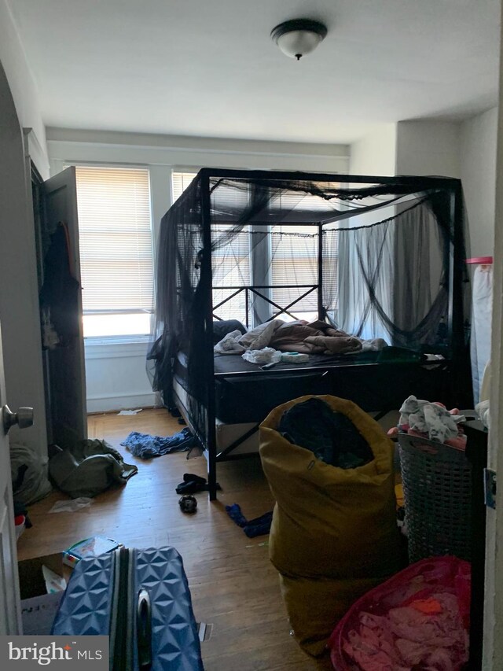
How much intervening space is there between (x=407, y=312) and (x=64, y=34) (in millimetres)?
2841

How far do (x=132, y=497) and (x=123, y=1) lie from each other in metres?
2.67

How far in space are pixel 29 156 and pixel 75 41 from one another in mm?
708

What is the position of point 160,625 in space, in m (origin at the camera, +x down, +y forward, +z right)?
(0.73, 1.17, -0.23)

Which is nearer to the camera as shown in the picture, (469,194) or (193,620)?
(193,620)

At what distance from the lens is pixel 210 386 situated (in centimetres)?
269

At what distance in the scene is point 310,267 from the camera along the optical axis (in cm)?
464

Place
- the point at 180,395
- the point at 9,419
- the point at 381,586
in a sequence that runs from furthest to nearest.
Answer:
the point at 180,395 > the point at 381,586 > the point at 9,419

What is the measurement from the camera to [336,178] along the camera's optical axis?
9.25 ft

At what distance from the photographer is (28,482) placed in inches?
106

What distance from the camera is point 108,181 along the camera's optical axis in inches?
177

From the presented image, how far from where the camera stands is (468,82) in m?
3.31

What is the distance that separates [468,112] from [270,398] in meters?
3.06

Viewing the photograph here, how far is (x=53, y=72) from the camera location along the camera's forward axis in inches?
122

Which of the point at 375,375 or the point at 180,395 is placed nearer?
the point at 375,375

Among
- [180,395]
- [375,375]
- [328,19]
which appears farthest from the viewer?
[180,395]

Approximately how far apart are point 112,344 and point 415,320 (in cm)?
283

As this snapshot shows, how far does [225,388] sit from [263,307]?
2.03 metres

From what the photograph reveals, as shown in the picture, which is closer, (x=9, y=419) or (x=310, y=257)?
(x=9, y=419)

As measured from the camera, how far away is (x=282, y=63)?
2.99 meters

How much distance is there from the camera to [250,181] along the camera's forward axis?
2729mm

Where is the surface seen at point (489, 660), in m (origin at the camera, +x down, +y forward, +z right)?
(0.55, 0.78, 0.40)

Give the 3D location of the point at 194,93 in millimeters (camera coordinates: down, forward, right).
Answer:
(-1796, 3449, -423)
